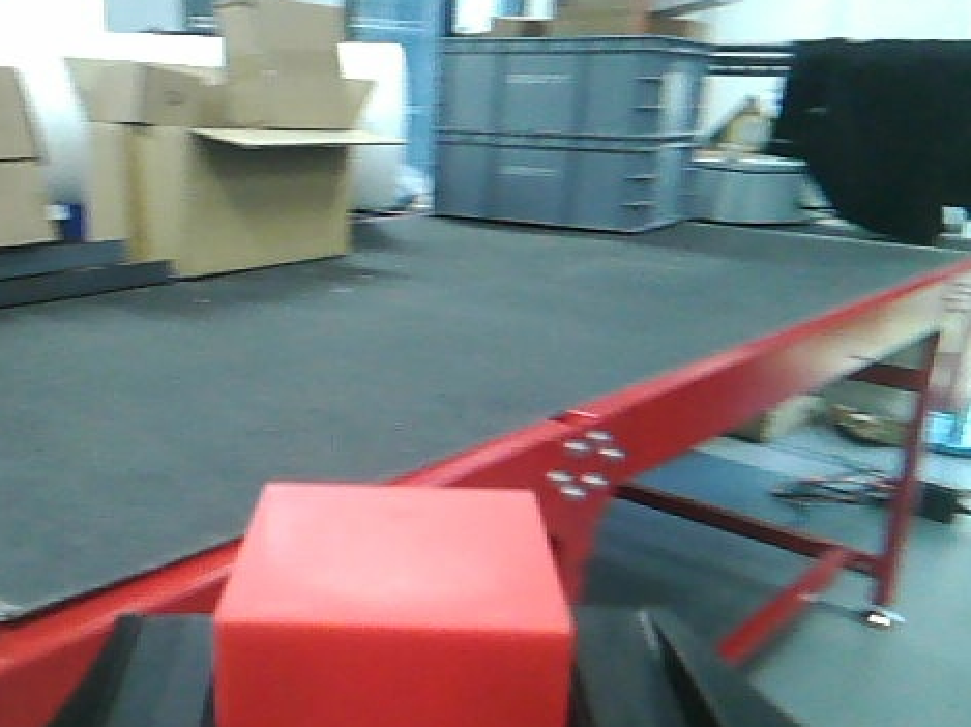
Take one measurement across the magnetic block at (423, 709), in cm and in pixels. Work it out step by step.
Physical span ≈ 3.4 cm
Edges: (213, 702), (565, 714)
Apparent span = √((565 − 213)² + (714 − 702)²) = 352 px
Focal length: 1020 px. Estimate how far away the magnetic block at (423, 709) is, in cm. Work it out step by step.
Distance = focal length × physical span ÷ apparent span = 1020 × 3.4 ÷ 352 = 9.9 cm
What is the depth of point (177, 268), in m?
1.682
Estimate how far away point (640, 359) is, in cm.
124.1
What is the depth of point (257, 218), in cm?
176.8
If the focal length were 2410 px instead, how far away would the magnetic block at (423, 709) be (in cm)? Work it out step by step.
Distance = focal length × physical span ÷ apparent span = 2410 × 3.4 ÷ 352 = 23.3 cm
